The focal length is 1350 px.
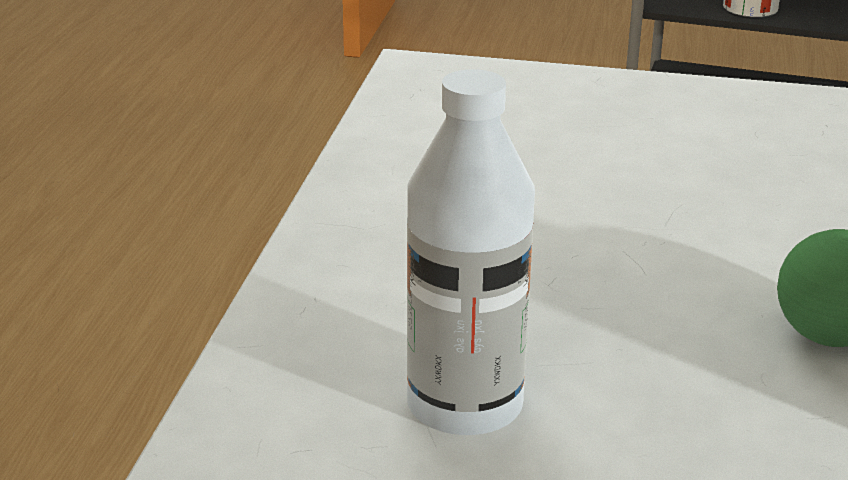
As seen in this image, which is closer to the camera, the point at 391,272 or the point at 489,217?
the point at 489,217

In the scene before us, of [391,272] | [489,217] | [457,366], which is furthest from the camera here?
[391,272]

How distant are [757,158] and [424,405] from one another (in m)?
0.394

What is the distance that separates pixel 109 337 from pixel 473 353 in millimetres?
1568

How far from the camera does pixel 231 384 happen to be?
73.5cm

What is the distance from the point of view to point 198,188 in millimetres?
2582

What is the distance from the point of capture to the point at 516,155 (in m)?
0.647

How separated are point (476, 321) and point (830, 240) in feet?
0.718

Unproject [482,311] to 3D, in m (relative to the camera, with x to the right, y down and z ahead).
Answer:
(0.029, 0.035, 0.660)

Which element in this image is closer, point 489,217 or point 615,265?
point 489,217

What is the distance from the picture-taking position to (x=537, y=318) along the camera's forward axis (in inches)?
31.21

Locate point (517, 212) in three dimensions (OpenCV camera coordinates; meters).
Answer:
(0.045, -0.013, 0.641)

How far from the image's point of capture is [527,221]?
2.139 ft

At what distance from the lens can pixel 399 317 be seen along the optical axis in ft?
2.601

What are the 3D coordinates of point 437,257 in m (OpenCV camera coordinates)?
(0.007, 0.008, 0.649)

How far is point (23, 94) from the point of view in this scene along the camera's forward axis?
2952mm

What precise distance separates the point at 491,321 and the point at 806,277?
19.3cm

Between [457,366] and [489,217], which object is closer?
[489,217]

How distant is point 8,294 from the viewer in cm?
225.3

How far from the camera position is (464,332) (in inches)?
26.21

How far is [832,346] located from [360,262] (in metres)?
0.288

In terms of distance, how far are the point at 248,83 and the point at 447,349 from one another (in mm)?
2408

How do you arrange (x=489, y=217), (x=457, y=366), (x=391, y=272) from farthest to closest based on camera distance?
(x=391, y=272)
(x=457, y=366)
(x=489, y=217)
